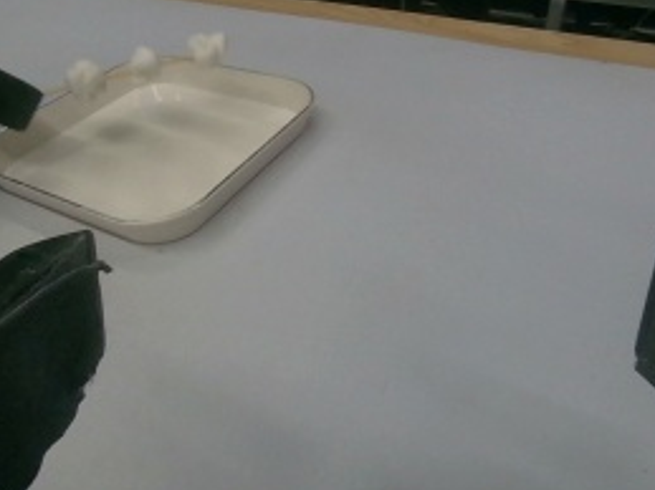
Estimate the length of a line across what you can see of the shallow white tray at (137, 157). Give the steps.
True span ≈ 15.8 cm
Opposite edges: (43, 206), (294, 81)
Apparent span = sqrt((294 - 43)^2 + (206 - 81)^2) = 280 px
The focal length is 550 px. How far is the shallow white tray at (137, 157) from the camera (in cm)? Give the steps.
Depth = focal length * true span / apparent span = 550 * 15.8 / 280 = 31.0 cm
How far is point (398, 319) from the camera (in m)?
0.210
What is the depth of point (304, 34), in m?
0.438
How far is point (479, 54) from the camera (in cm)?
38.9
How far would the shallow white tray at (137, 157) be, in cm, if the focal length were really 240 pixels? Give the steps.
Depth = focal length * true span / apparent span = 240 * 15.8 / 280 = 13.5 cm
